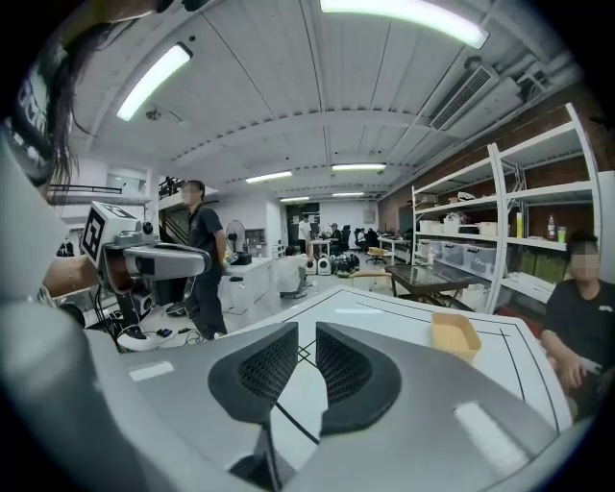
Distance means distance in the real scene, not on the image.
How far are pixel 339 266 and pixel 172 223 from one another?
7436mm

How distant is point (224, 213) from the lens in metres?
5.037

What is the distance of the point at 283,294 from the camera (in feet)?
7.972

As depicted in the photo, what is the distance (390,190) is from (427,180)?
2.189m

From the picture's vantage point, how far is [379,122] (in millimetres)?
1663

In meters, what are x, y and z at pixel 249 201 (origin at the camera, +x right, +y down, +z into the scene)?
(-2.129, -1.728, 5.033)

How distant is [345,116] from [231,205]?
481.0 cm

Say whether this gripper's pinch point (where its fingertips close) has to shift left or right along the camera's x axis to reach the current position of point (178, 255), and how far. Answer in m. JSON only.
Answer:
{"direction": "left", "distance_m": 0.144}

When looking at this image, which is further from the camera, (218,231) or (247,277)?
(247,277)

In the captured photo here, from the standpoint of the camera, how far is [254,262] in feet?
5.001

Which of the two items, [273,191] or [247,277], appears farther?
[273,191]

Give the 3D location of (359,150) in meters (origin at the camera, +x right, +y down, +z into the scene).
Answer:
(1.229, -2.272, 2.903)

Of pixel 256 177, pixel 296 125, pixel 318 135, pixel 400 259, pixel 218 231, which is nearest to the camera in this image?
pixel 218 231

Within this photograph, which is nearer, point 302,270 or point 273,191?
point 302,270

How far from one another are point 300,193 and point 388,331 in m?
5.522

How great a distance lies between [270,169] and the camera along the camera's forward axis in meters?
3.806

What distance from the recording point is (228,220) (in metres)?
5.053

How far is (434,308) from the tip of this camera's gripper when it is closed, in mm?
611

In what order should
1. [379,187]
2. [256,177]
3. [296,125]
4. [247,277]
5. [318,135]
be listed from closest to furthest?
1. [247,277]
2. [296,125]
3. [318,135]
4. [256,177]
5. [379,187]

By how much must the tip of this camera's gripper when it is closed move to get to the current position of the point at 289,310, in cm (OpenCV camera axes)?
(-5.6, 17.6, 39.6)

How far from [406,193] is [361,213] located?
5.982 ft

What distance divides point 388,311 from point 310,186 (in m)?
5.446

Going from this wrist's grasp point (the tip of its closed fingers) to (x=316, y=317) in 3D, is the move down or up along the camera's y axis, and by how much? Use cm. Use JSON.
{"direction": "down", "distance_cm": 17.9}

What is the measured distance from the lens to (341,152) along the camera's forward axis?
3.031 m

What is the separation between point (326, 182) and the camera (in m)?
5.055

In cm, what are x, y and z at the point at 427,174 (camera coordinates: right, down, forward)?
(311.2, -191.0, 289.7)

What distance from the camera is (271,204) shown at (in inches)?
207.00
